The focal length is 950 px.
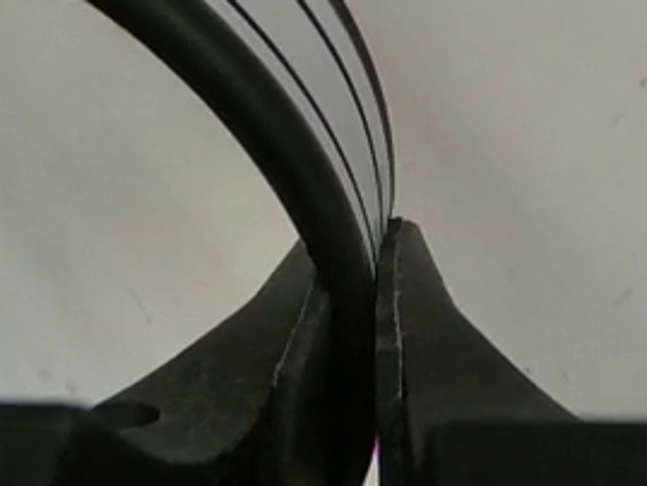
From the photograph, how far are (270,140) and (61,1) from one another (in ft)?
1.484

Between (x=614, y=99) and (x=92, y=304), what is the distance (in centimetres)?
31.4

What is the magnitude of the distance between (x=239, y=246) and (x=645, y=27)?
27.6 centimetres

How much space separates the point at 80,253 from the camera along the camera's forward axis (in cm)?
50.0

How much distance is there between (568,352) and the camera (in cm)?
51.8

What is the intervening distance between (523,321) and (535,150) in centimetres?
9.7

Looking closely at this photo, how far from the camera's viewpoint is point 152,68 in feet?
1.698

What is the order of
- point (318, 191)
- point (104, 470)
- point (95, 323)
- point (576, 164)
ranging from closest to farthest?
point (104, 470), point (318, 191), point (95, 323), point (576, 164)

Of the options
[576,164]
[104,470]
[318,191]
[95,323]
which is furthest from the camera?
[576,164]

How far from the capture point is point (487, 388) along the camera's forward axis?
0.275 ft

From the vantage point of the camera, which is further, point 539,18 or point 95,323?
point 539,18

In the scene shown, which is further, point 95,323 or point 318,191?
point 95,323

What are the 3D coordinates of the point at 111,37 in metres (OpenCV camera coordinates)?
(-0.116, -0.113, 0.517)

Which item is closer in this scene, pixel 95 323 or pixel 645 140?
pixel 95 323

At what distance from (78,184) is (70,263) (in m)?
0.042

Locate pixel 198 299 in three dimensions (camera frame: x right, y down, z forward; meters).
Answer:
(-0.064, 0.028, 0.503)

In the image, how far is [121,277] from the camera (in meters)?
0.501

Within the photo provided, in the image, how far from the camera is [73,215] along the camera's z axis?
502 millimetres

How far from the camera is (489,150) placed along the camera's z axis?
20.83 inches

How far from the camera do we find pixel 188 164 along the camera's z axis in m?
0.512

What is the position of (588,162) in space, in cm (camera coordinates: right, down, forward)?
(15.3, -4.6, 53.4)

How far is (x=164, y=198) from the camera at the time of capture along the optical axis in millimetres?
508

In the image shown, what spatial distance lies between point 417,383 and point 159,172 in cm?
43.8
